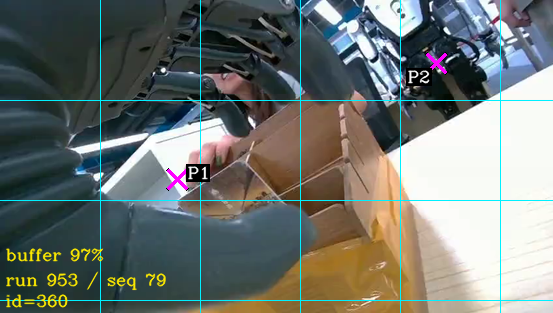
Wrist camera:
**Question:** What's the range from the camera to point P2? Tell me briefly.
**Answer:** In this image, the depth of point P2 is roughly 4.1 ft.

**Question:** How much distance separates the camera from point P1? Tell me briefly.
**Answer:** Looking through the camera, point P1 is about 1.5 ft away.

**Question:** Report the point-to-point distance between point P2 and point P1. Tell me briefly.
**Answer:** The Euclidean distance from point P2 to point P1 measures 4.1 ft.

